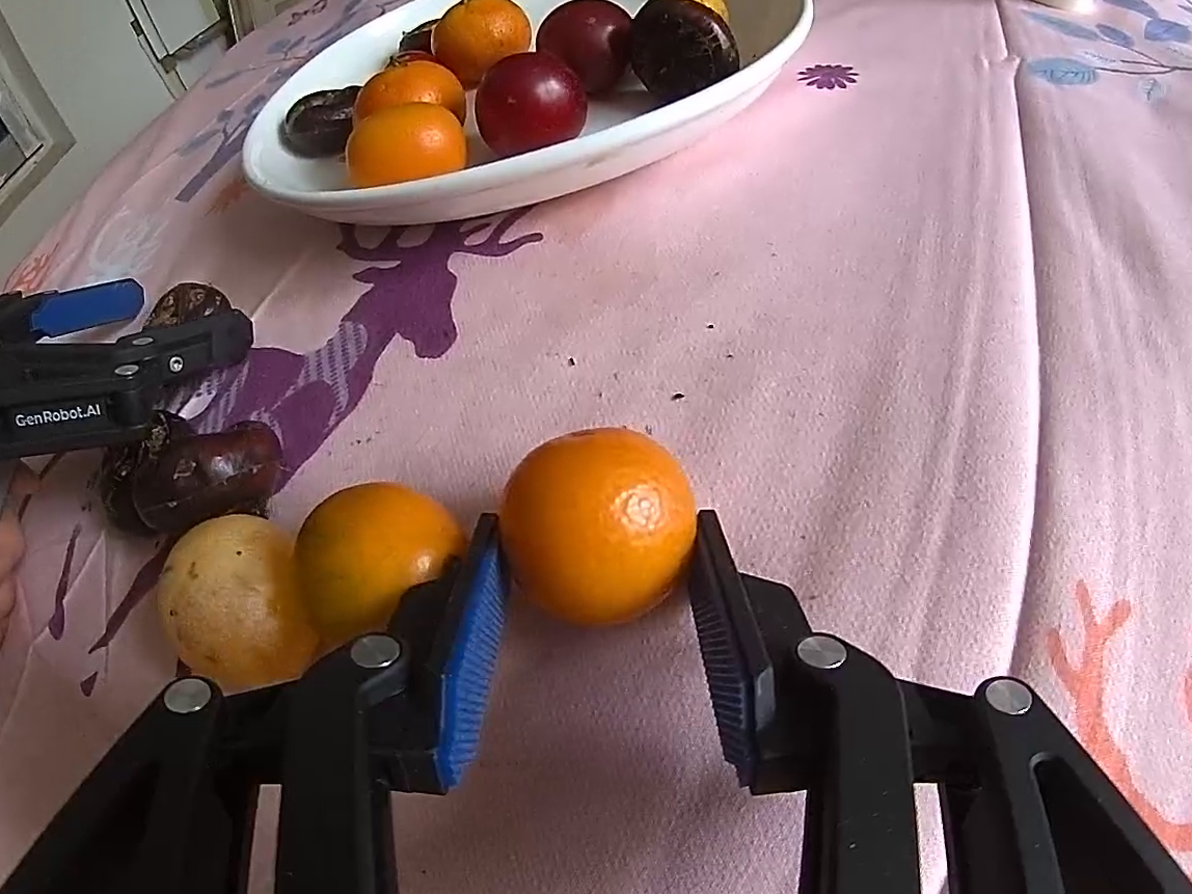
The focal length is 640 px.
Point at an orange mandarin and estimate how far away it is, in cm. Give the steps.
Position in the image: (599, 523)
Endpoints: (507, 556), (694, 497)
Apparent size = √((694 - 507)² + (556 - 497)²) = 196 px
Physical size ≈ 3.4 cm
Depth = focal length × physical size / apparent size = 640 × 3.4 / 196 = 11.1 cm
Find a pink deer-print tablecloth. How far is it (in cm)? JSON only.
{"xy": [960, 308], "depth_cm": 14.6}
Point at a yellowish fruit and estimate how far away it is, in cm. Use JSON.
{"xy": [234, 599], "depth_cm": 11.1}
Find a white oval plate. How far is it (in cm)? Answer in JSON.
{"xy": [732, 80], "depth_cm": 17.5}
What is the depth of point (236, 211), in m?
0.281
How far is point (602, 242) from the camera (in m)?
0.195
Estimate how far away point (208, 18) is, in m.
1.171
